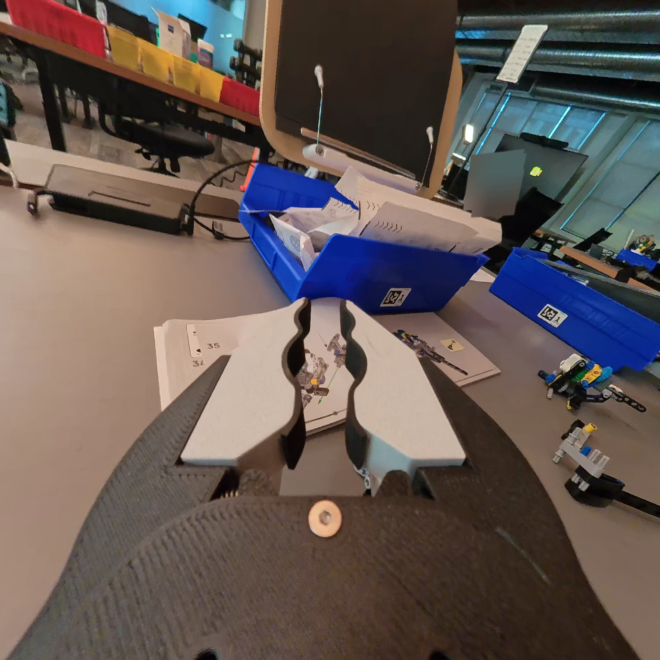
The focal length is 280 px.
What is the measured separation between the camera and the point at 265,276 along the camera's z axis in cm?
35.2

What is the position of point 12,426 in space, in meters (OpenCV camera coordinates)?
(-0.165, 0.050, 0.144)

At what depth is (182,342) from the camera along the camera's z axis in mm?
221

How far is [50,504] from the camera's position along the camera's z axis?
0.13 metres

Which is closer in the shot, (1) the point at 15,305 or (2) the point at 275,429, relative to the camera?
(2) the point at 275,429

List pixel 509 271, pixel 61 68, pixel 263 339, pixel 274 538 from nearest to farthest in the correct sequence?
1. pixel 274 538
2. pixel 263 339
3. pixel 509 271
4. pixel 61 68

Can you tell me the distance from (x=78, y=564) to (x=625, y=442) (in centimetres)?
49.6

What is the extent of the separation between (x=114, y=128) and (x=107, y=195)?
6.443ft

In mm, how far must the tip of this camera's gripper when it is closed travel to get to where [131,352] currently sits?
156

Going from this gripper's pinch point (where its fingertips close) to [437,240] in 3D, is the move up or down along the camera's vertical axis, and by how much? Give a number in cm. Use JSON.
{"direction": "up", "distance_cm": 8.8}

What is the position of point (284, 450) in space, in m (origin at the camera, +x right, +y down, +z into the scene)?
(-0.012, 0.031, 0.071)

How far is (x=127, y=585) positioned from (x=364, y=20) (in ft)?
1.86

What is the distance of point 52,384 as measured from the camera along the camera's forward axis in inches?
6.55

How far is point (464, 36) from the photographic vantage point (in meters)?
4.93

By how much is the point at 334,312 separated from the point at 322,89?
30.1cm

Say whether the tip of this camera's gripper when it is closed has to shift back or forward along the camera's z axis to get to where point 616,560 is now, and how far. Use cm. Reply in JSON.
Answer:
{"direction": "forward", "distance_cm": 4.9}

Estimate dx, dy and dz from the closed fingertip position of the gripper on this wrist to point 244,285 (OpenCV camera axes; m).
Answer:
(-0.099, -0.037, 0.166)

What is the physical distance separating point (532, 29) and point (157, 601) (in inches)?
134.65

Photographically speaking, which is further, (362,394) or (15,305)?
(15,305)

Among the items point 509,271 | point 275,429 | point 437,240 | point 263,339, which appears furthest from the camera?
point 509,271

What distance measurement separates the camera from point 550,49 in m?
4.30

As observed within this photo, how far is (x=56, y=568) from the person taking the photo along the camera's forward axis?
0.370 feet

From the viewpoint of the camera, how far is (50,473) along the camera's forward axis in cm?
13.5

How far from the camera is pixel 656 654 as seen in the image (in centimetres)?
16.2

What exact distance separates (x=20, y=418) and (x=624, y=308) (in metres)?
0.73

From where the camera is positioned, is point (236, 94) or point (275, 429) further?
point (236, 94)

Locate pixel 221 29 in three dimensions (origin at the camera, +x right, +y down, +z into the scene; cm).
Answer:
(-194.3, -540.1, 497.5)
